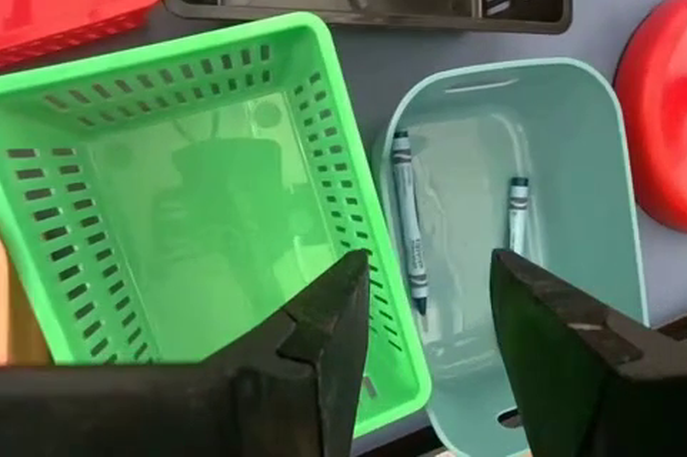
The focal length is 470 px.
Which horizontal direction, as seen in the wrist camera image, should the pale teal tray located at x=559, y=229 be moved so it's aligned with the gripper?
left
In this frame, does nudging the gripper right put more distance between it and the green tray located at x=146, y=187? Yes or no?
yes
